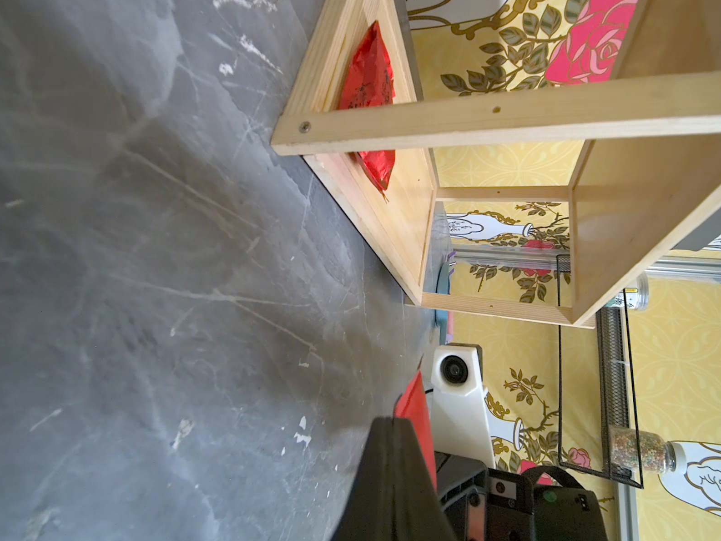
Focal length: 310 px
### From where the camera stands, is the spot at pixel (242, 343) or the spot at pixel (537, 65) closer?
the spot at pixel (242, 343)

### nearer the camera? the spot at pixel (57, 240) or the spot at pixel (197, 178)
the spot at pixel (57, 240)

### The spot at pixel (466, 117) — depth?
12.5 centimetres

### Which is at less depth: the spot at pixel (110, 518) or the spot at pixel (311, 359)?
the spot at pixel (110, 518)

